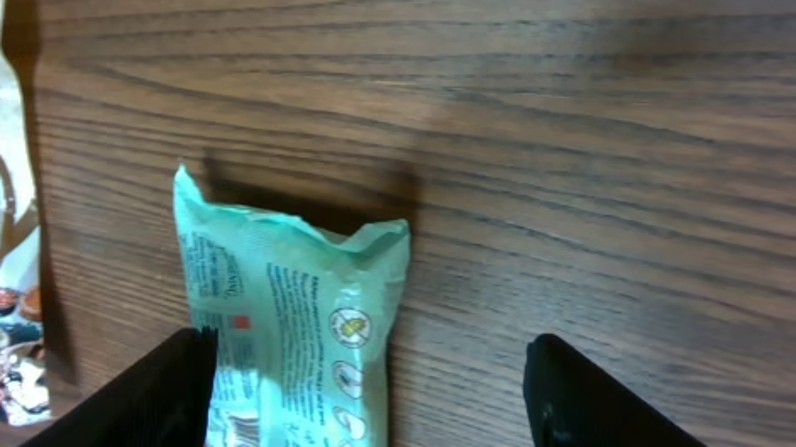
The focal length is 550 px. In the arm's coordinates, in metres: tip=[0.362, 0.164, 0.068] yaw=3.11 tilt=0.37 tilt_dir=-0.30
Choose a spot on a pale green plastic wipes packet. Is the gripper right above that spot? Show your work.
Pale green plastic wipes packet: pixel (293, 286)
Where the gripper would land: (463, 200)
Error right in the image: about -0.042 m
Error up in the image: about -0.022 m
Image right, in the arm's axes = (cos(yaw), sin(yaw)) = (cos(3.11), sin(3.11)) = (-1.000, 0.032)
Image up, in the arm's axes = (-sin(yaw), cos(yaw)) = (-0.032, -1.000)
Move = error right * image right + error up * image up = -0.042 * (-1.000, 0.032) + (-0.022) * (-0.032, -1.000) = (0.043, 0.021) m
New position = tip + move = (0.362, 0.164) + (0.043, 0.021) = (0.405, 0.185) m
Distance to move = sqrt(0.043^2 + 0.021^2) = 0.048 m
Lined up (within 0.02 m)? 0.048 >= 0.02, so no
